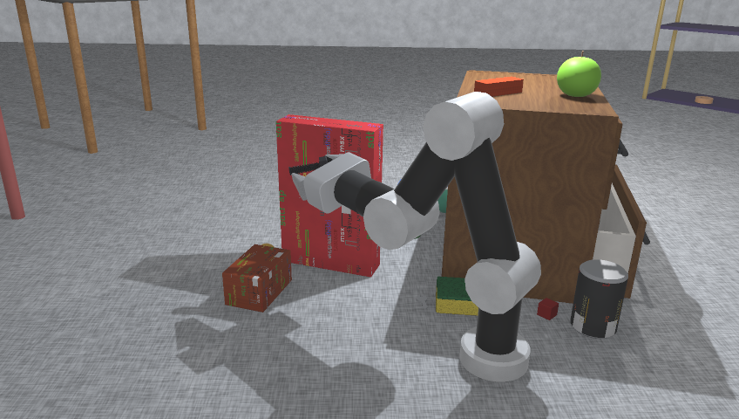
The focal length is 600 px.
At what distance from the camera does the spot at [500, 354] appear? -> 86.8 centimeters.
What depth does the camera see the box @ [310, 225] at? -> 114.2 centimeters.
the depth at the spot at [308, 111]? -> 234.0 centimeters.
